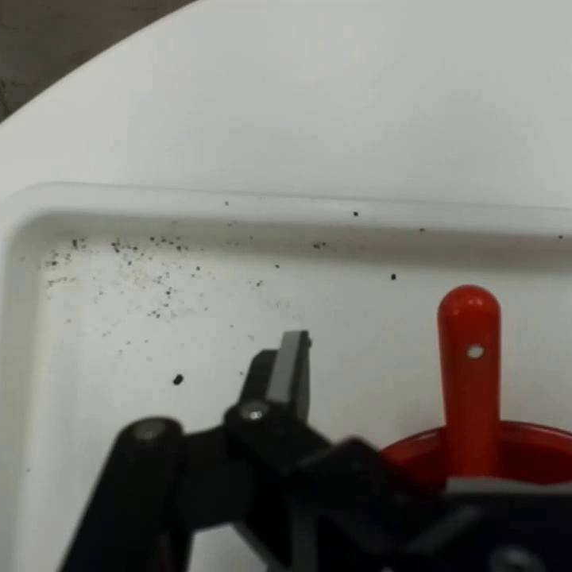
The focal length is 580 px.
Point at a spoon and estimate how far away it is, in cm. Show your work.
Pixel: (469, 382)
Edge pixels: (442, 381), (500, 381)
Span in pixels = 500 - 442 = 58 px
True span ≈ 1.7 cm
Depth = focal length × true span / span in pixels = 580 × 1.7 / 58 = 17.0 cm
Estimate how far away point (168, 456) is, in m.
0.099
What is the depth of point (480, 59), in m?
0.269
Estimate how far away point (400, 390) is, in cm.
24.5
